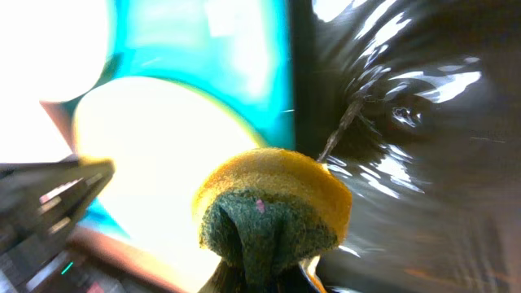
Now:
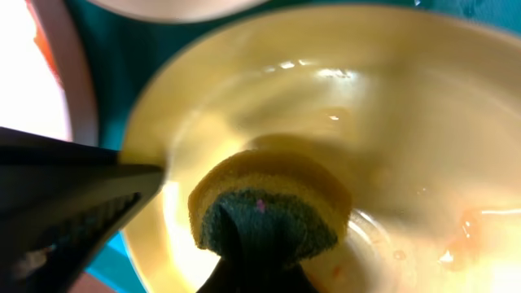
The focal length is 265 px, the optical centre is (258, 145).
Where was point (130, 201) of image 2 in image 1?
[94, 184]
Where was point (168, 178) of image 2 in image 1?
[115, 166]
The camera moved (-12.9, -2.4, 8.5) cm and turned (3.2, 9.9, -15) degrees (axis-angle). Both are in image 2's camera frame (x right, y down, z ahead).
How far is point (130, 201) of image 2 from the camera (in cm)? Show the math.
In image 1: (94, 184)
Lens distortion: small
With the camera's turn undone = (94, 184) rotated by (-3.2, -9.9, 15) degrees = (14, 149)
Parallax in x = 14 - 130 = -116 px
Pixels from centre = 14 - 258 = -244 px
Depth = (focal length * move right - pixels from centre * move ahead) / parallax = (265 * (-12.9) - (-244) * 8.5) / (-116) = (-3418.5 - (-2074)) / (-116) = -1344.5 / (-116) = 11.6 cm
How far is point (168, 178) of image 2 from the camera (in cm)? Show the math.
In image 1: (115, 166)
Lens distortion: small
With the camera's turn undone = (115, 166) rotated by (-3.2, -9.9, 15) degrees = (46, 135)
Parallax in x = 46 - 168 = -122 px
Pixels from centre = 46 - 258 = -212 px
Depth = (focal length * move right - pixels from centre * move ahead) / parallax = (265 * (-12.9) - (-212) * 8.5) / (-122) = (-3418.5 - (-1802)) / (-122) = -1616.5 / (-122) = 13.2 cm
